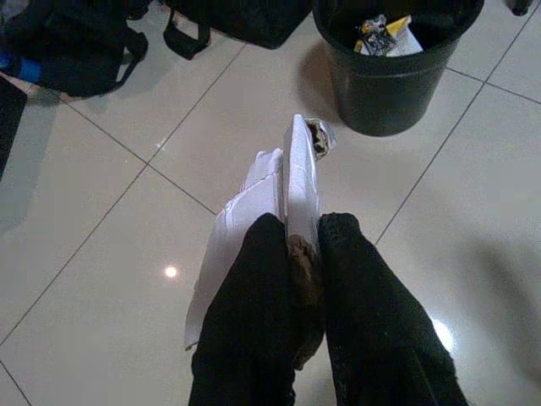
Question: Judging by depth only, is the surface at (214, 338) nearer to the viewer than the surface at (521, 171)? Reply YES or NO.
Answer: YES

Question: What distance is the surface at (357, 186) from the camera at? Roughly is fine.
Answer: ~726 mm

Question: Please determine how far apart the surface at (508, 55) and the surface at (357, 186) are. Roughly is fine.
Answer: ~437 mm

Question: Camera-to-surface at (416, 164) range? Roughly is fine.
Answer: ~714 mm

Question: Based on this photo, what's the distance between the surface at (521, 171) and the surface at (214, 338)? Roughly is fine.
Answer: ~782 mm

